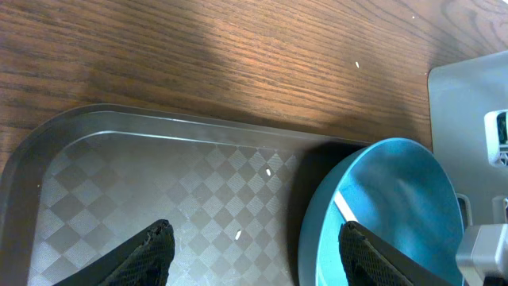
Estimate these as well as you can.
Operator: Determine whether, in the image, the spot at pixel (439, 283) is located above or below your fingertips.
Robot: Below.
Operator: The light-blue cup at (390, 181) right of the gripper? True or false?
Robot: true
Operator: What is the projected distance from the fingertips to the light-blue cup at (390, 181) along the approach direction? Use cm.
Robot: 16 cm.
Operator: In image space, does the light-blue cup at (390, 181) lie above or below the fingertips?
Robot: Above.
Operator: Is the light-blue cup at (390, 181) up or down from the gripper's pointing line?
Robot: Down.
